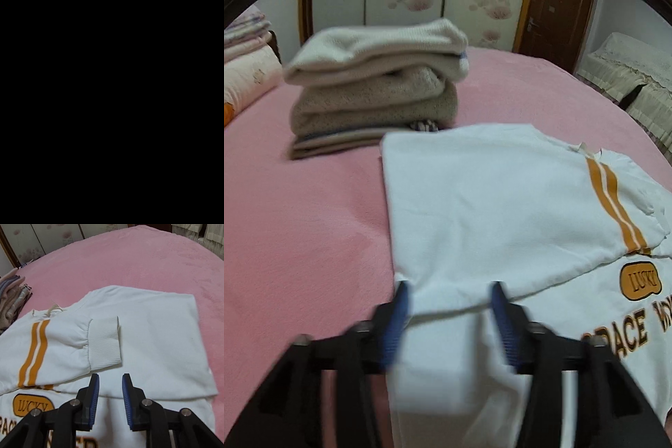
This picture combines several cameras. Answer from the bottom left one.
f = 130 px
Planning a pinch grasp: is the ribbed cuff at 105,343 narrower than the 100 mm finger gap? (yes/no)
yes
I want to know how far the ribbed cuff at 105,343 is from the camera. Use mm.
186 mm
